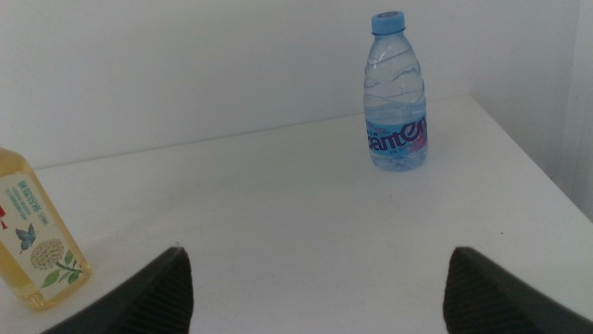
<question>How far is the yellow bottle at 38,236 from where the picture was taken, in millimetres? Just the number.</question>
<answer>362</answer>
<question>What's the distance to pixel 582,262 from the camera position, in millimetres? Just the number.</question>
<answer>311</answer>
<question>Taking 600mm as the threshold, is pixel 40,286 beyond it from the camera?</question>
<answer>No</answer>
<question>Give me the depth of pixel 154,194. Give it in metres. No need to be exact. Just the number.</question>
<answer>0.53</answer>
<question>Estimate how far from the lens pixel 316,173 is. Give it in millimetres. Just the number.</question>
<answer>500</answer>
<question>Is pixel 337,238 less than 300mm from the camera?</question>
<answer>No</answer>
